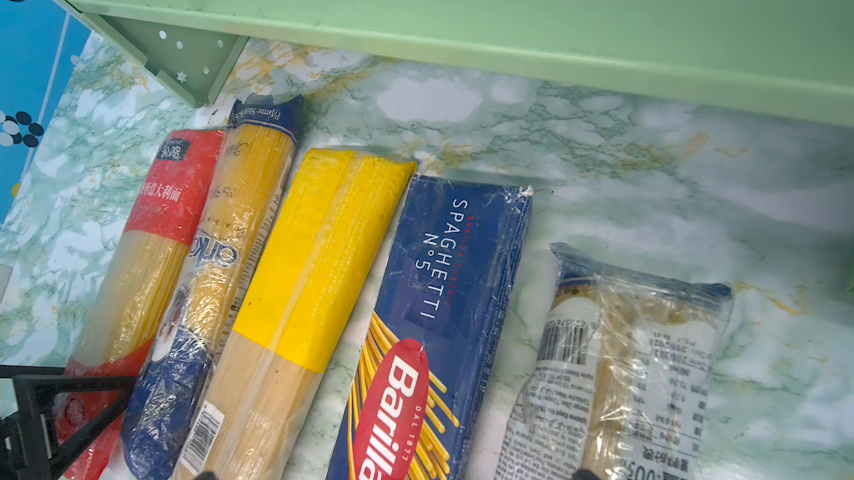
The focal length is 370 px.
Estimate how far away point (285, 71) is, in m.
0.35
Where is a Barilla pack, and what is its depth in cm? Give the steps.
Position in the image: (412, 359)
Endpoints: (351, 388), (474, 422)
Apparent size = √((474 - 351)² + (422 - 388)²) = 128 px
Physical size ≈ 6.6 cm
Depth = focal length · physical size / apparent size = 370 · 6.6 / 128 = 19.1 cm
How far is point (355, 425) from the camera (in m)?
0.19
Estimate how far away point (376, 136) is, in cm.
29.2
